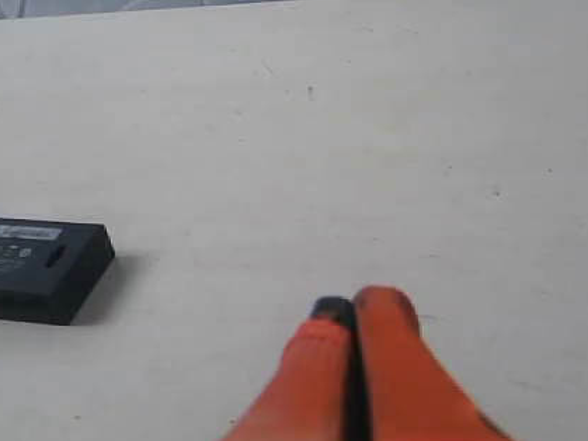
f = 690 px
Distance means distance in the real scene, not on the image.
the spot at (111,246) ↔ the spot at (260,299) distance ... 10 centimeters.
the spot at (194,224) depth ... 42 centimeters.
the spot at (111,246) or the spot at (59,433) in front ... The spot at (59,433).
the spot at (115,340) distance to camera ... 36 centimeters.
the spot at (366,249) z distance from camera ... 39 centimeters.
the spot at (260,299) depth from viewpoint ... 37 centimeters.
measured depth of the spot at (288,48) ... 59 centimeters.
